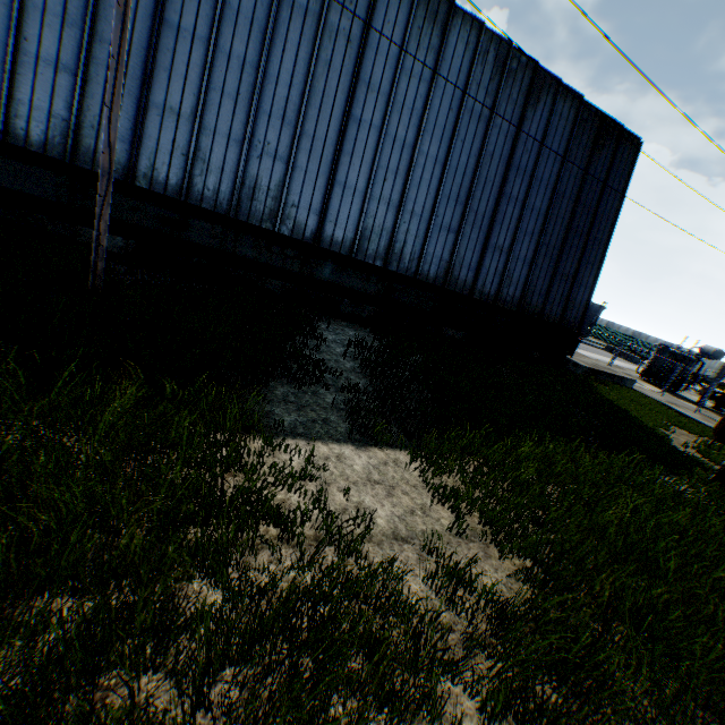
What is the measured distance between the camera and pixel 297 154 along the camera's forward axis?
12219 millimetres

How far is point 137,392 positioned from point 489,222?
15132 mm

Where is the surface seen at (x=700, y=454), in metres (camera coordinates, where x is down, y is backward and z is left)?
(3.25, -12.76, -11.90)

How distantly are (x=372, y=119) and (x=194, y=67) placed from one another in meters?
5.74

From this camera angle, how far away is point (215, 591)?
3.09 meters

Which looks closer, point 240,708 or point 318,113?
point 240,708

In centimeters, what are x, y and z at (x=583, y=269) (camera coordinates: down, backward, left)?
(-468, -1816, -1109)

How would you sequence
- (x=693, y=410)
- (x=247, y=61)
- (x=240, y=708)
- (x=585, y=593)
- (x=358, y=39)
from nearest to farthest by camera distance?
(x=240, y=708)
(x=585, y=593)
(x=247, y=61)
(x=358, y=39)
(x=693, y=410)

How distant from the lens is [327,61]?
1198 cm

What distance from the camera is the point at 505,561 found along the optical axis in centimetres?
462

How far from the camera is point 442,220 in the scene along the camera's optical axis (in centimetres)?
1471

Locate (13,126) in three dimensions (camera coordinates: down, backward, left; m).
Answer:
(-6.22, -9.54, 9.20)

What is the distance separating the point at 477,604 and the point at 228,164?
12.9 m

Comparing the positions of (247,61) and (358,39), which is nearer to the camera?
(247,61)

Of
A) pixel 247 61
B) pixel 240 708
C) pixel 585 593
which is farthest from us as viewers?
pixel 247 61

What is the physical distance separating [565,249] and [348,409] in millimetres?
16111

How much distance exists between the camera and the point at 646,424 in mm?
13547

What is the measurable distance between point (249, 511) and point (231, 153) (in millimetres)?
11708

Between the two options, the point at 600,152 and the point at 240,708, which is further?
the point at 600,152

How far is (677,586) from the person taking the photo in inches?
190

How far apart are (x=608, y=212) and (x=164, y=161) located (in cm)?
1957

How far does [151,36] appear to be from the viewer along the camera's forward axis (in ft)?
33.5

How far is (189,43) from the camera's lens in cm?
1055
